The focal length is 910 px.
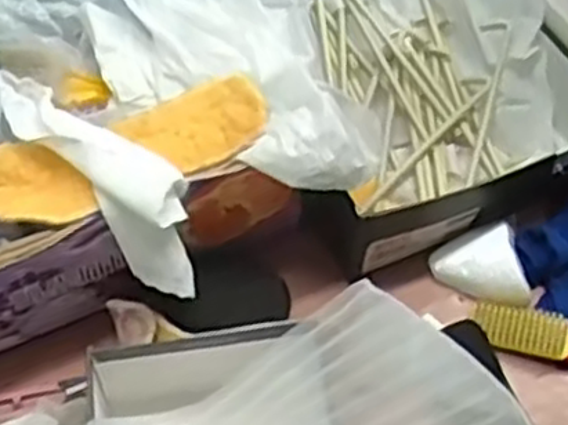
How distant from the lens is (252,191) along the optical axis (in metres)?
0.70

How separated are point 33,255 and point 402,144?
0.34 m

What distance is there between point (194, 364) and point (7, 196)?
0.20 m

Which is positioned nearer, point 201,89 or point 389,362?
point 389,362

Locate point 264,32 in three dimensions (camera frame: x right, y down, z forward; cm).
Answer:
(-1.4, -13.1, 65.8)

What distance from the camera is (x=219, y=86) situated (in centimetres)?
65.6

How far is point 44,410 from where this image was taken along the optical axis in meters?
0.65

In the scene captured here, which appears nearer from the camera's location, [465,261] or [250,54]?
[250,54]

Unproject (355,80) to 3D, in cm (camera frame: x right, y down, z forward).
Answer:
(6.5, -11.9, 81.9)

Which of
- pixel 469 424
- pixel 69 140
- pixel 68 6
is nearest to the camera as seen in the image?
pixel 469 424

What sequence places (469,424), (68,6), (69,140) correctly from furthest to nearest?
(68,6) → (69,140) → (469,424)

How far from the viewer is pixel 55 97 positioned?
655 mm

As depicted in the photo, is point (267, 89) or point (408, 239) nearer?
point (267, 89)

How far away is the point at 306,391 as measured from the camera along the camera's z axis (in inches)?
24.49

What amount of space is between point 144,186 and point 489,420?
26.1 centimetres

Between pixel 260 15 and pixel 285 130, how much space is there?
3.58 inches

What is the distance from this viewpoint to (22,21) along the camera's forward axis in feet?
2.25

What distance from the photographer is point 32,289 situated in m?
0.65

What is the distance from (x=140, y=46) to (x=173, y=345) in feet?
0.72

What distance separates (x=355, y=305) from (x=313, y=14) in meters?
0.33

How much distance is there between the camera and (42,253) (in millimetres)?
606

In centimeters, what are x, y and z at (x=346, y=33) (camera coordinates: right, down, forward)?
(5.7, -16.3, 82.2)

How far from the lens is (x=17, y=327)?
27.09 inches
